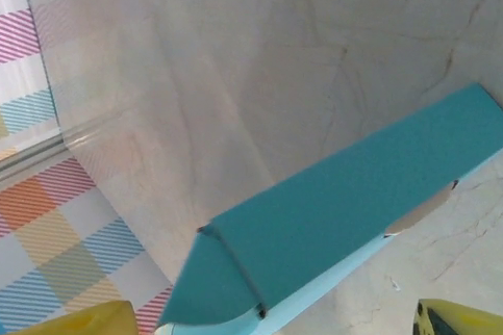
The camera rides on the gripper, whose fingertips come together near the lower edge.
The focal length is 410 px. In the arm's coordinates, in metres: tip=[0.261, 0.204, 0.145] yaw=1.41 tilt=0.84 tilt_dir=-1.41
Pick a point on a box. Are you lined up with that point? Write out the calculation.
Box: pixel (355, 191)
Where the gripper would land, going straight down: (477, 137)
Offset right in the image ≈ -0.014 m
Offset up in the image ≈ 0.000 m
Image right, in the arm's axes = (cos(yaw), sin(yaw)) = (cos(1.41), sin(1.41)) = (0.160, 0.987)
Image up, in the arm's axes = (-sin(yaw), cos(yaw)) = (-0.987, 0.160)
Move = offset right × image right + offset up × image up = -0.014 × (0.160, 0.987) + 0.000 × (-0.987, 0.160) = (-0.002, -0.014) m
Target = tip + move = (0.261, 0.204) + (-0.002, -0.014) = (0.259, 0.190) m
Distance to move = √((-0.002)² + (-0.014)²) = 0.014 m
Lined up (within 0.02 m)? 0.014 < 0.02, so yes
